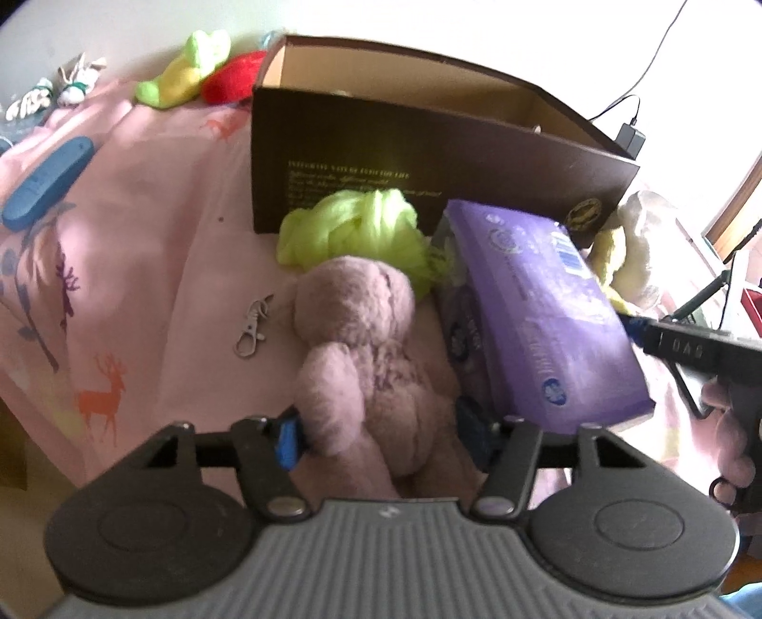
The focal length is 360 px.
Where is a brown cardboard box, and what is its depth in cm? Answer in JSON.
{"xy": [345, 114], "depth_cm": 16.7}
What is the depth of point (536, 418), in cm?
12.7
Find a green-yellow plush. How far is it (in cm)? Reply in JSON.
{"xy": [205, 52], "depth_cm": 31.8}
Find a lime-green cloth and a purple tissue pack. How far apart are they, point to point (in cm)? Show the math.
Lime-green cloth: pixel (374, 224), depth ≈ 18.9 cm
Purple tissue pack: pixel (538, 344), depth ≈ 14.4 cm
Difference in the image plane ≈ 9.6 cm
Depth difference = 18.9 - 14.4 = 4.5 cm
Straight-line distance = sqrt(difference in the image plane^2 + depth difference^2) = sqrt(9.6^2 + 4.5^2) = 10.6 cm
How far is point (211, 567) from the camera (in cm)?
4.1
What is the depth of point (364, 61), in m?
0.301
